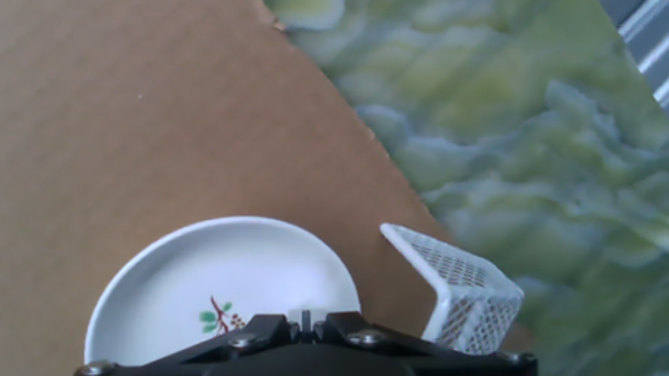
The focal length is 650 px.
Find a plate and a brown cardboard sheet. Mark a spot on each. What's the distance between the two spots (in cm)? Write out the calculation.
Plate: pixel (236, 268), depth ≈ 23.9 cm
Brown cardboard sheet: pixel (94, 109), depth ≈ 22.3 cm
Offset across the image ≈ 7.4 cm
Depth offset = 23.9 − 22.3 = 1.6 cm
Straight-line distance = √(offset across the image² + depth offset²) = √(7.4² + 1.6²) = 7.6 cm
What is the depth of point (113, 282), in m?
0.220
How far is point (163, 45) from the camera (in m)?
0.225
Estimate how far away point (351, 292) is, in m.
0.246
